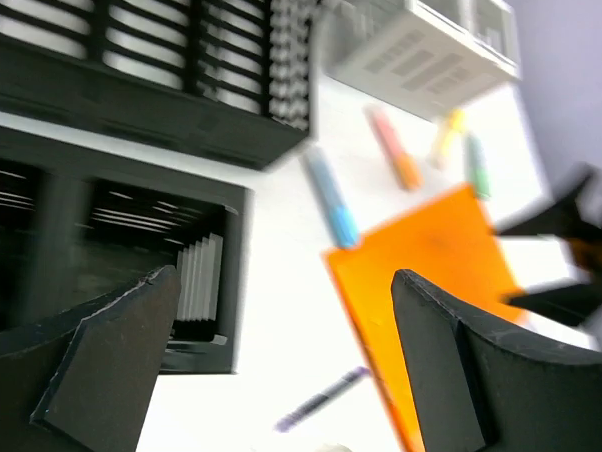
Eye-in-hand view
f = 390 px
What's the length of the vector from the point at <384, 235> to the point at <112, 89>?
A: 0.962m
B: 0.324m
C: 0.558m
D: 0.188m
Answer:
B: 0.324m
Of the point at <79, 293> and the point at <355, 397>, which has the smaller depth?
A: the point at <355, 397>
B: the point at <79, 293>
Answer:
B: the point at <79, 293>
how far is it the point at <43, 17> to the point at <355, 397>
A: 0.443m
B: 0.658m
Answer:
A: 0.443m
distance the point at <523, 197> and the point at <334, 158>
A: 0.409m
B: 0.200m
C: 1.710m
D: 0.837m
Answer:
A: 0.409m
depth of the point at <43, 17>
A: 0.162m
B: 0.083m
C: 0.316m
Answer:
C: 0.316m
